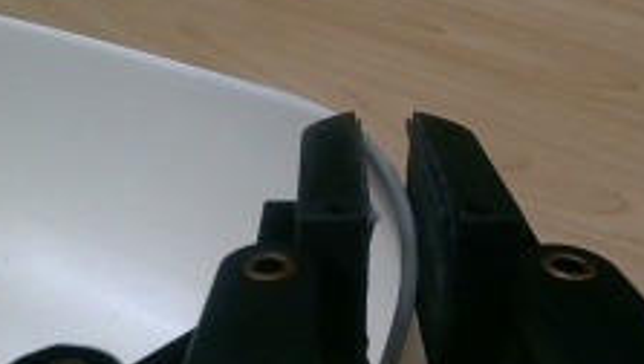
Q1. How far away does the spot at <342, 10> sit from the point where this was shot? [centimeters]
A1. 35.2 centimeters

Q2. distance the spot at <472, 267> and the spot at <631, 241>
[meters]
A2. 0.196 meters

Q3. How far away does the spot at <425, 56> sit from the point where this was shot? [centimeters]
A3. 31.9 centimeters

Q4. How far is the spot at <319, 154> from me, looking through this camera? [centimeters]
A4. 9.0 centimeters

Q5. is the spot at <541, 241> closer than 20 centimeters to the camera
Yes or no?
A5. no

